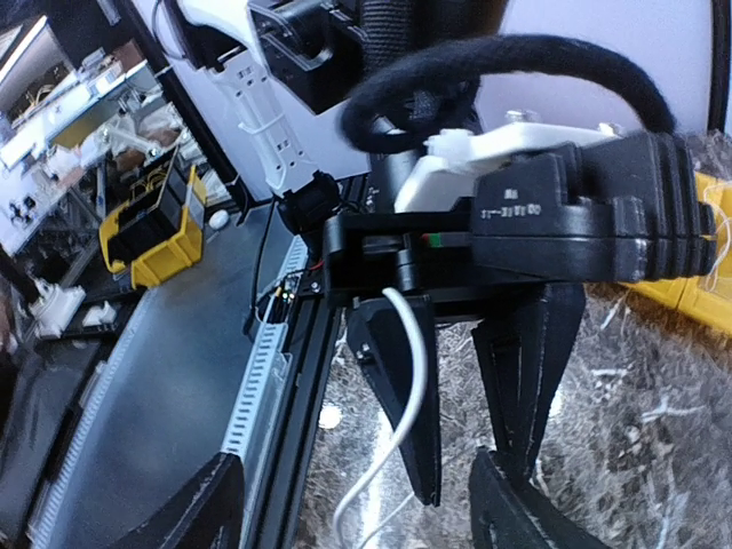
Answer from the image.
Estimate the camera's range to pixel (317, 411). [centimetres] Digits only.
43.5
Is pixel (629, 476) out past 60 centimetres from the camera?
No.
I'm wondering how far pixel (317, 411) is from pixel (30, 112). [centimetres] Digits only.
399.0
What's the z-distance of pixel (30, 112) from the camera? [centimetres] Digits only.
253.6
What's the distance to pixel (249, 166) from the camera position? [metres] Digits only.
0.782
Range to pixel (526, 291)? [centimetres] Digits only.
13.3
